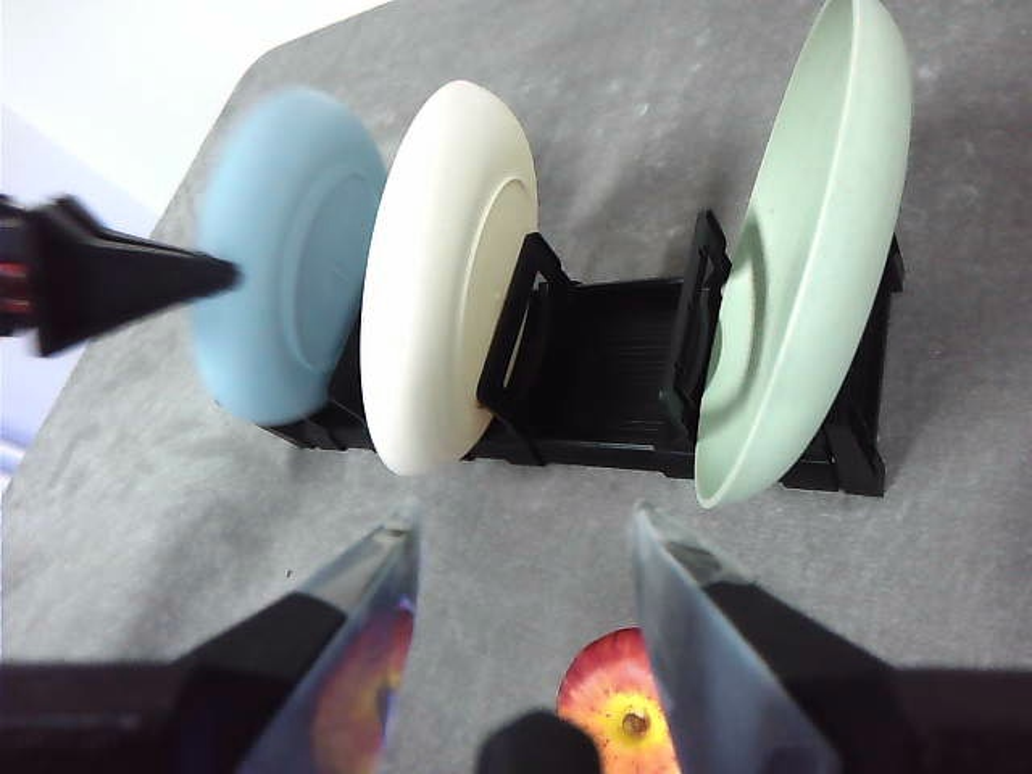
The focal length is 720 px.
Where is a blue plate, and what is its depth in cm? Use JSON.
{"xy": [295, 186], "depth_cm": 36.8}
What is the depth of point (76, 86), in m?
1.029
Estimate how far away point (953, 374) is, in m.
0.323
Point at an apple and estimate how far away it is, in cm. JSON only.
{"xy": [607, 697], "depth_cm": 27.4}
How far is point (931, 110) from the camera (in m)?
0.390
